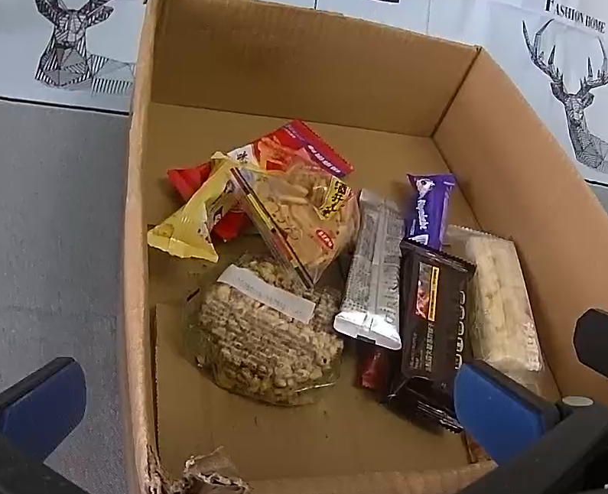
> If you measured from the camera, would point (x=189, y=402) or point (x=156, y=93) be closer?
Point (x=189, y=402)
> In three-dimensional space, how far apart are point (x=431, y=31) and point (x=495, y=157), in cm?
Approx. 26 cm
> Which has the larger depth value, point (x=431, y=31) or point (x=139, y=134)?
Point (x=431, y=31)
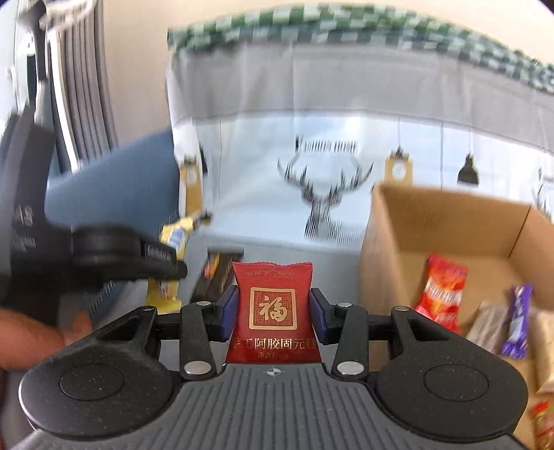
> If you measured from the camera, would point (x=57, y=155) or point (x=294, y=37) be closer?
Point (x=294, y=37)
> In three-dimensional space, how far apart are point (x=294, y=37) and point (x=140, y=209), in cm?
Approx. 44 cm
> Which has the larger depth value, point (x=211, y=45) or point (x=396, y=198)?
Point (x=211, y=45)
